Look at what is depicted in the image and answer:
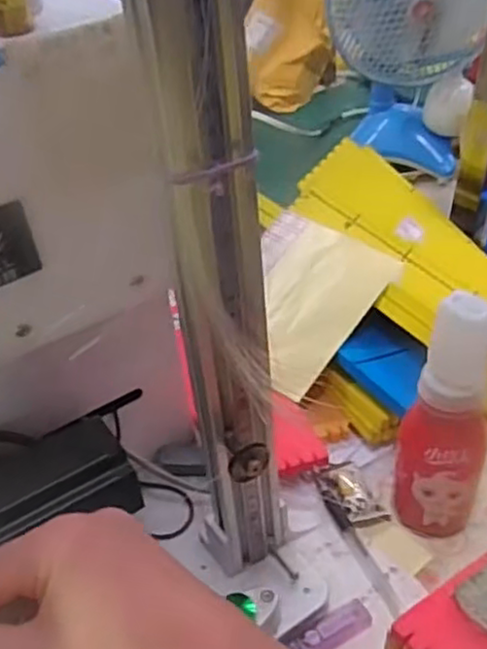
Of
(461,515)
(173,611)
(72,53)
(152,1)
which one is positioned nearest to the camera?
(152,1)

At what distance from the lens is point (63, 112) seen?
329 mm

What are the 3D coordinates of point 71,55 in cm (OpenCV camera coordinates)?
(-7.7, -12.0, 32.0)

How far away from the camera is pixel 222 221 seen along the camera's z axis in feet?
0.982

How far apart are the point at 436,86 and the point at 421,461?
0.575 m

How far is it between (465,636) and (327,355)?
0.252 m

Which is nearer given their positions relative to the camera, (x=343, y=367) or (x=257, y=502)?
(x=257, y=502)

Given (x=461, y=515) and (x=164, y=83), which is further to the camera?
(x=461, y=515)

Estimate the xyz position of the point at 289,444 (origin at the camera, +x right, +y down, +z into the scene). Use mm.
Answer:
(34, 91, 516)

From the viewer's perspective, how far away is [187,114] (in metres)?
0.265

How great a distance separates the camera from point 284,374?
0.564m

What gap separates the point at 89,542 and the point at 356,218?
55.6 cm

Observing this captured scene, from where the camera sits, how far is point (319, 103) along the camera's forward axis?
1173 millimetres

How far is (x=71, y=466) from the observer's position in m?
0.406

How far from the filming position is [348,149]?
2.712 ft

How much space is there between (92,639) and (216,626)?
47 mm

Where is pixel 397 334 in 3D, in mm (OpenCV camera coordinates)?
(127, 9, 573)

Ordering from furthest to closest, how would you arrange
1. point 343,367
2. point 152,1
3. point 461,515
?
point 343,367 → point 461,515 → point 152,1

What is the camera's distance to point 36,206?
1.119 ft

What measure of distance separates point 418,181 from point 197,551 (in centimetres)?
60.7

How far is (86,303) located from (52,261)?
0.121 feet

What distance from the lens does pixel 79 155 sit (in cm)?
34.1

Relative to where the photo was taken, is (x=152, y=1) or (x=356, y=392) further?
(x=356, y=392)
